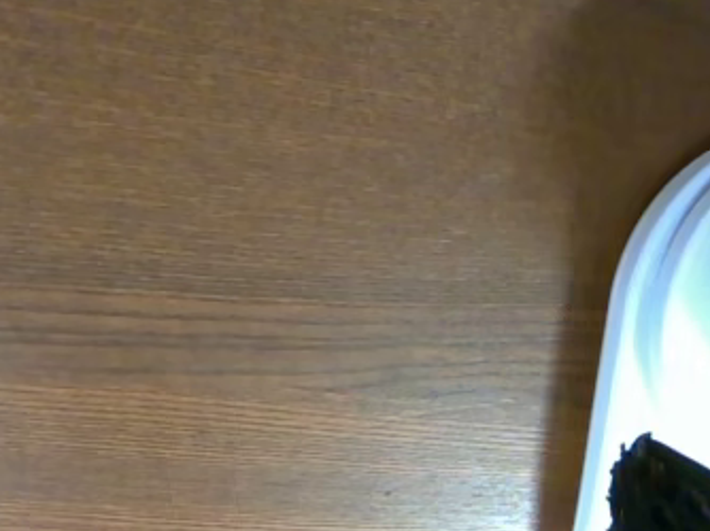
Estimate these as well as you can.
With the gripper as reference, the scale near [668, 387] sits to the right.
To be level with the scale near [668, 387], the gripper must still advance 134 millimeters.
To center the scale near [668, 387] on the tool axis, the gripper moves 137 millimeters to the right and 94 millimeters down.
